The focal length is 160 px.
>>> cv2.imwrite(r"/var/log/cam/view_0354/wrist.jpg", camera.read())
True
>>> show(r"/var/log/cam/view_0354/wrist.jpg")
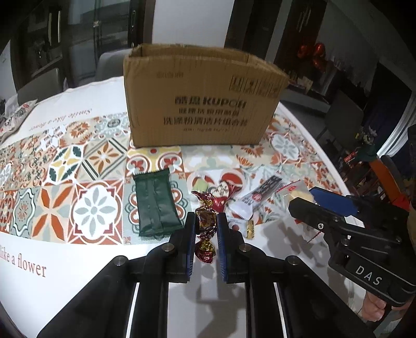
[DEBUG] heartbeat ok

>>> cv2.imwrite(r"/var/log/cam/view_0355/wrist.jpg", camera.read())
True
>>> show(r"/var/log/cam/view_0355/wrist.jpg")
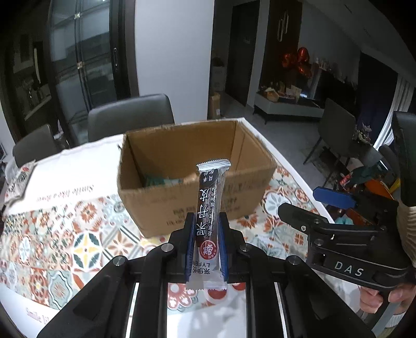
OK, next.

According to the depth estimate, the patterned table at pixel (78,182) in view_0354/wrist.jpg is 192 mm from the camera.
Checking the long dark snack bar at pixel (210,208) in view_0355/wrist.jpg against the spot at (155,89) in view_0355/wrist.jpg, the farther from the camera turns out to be the spot at (155,89) in view_0355/wrist.jpg.
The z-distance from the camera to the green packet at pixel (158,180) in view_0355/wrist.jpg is 340 mm.
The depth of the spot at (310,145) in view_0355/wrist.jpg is 1922 mm.
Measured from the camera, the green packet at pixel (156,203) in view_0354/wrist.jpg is 188 mm away.
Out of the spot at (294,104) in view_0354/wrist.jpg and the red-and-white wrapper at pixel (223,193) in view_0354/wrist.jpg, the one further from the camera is the spot at (294,104) in view_0354/wrist.jpg.
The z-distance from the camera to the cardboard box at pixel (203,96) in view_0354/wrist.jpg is 192 mm.
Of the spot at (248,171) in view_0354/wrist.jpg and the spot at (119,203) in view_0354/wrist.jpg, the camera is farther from the spot at (248,171) in view_0354/wrist.jpg.
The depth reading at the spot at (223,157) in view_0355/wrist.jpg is 378 mm.
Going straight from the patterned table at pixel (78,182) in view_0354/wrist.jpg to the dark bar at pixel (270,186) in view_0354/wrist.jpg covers 297 mm.
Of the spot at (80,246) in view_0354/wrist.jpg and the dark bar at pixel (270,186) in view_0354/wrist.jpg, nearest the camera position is the spot at (80,246) in view_0354/wrist.jpg.
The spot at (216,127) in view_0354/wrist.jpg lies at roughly 243 mm from the camera.
